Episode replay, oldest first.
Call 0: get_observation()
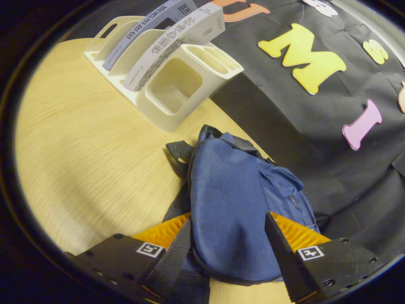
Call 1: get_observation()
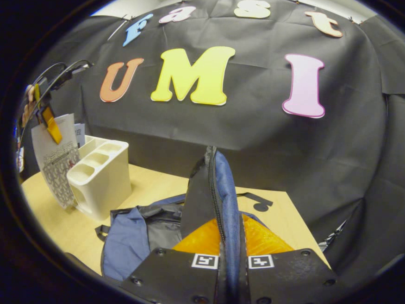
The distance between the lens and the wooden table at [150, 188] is 53.3 cm.
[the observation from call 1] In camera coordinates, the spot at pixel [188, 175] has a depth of 63.7 cm.
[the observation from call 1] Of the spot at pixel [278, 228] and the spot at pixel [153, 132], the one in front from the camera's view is the spot at pixel [278, 228].
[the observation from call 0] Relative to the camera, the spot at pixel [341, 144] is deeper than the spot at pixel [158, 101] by 23.0 cm.
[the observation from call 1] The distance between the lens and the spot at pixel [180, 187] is 55.9 cm.
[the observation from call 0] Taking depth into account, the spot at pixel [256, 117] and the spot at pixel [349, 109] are 45.2 cm apart.
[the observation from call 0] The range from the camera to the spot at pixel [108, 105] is 20.1 cm.
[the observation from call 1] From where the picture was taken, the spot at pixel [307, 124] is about 42.8 cm away.
